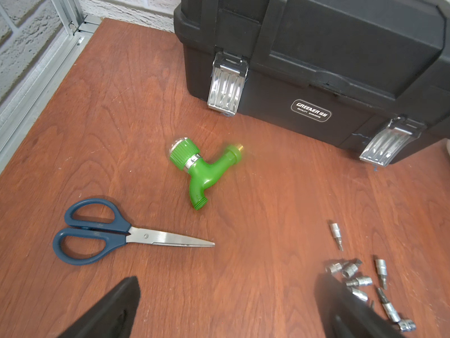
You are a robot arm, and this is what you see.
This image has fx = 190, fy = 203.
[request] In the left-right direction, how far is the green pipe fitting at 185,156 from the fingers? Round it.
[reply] 0.06 metres left
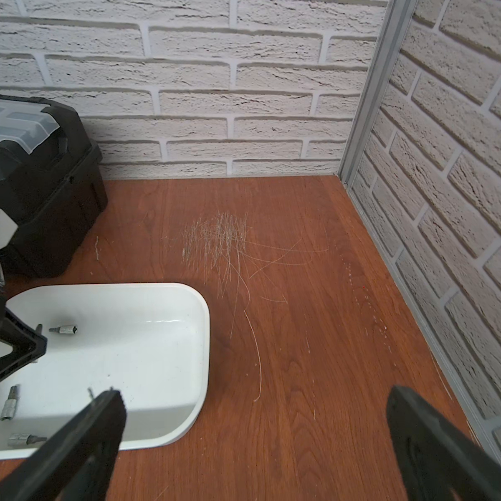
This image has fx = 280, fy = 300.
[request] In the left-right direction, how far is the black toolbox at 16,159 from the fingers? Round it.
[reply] 0.29 metres left
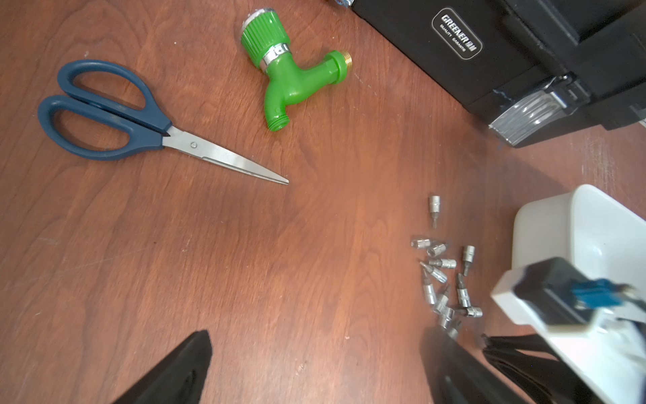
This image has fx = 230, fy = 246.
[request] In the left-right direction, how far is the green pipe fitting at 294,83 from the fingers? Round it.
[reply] 0.02 metres left
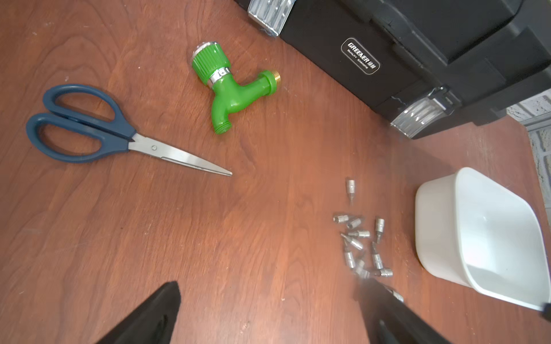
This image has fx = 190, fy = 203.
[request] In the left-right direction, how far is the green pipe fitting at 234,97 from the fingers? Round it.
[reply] 0.04 metres left
